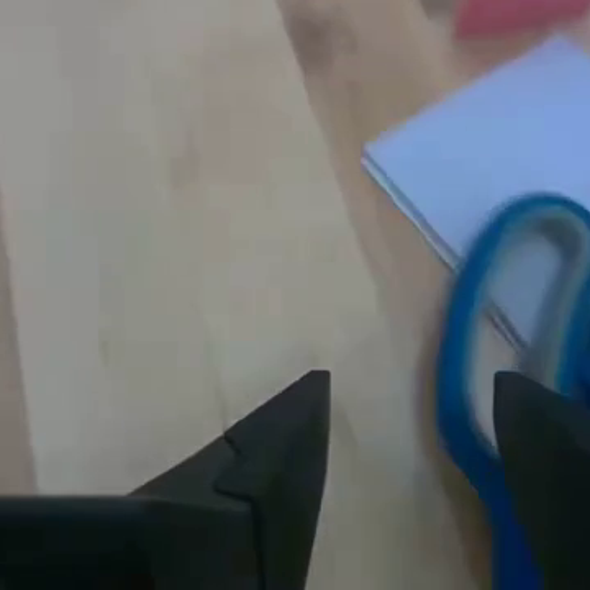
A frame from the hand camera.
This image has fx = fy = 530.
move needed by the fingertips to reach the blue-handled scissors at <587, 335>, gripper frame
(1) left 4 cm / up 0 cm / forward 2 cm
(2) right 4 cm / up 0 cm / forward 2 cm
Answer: (2) right 4 cm / up 0 cm / forward 2 cm
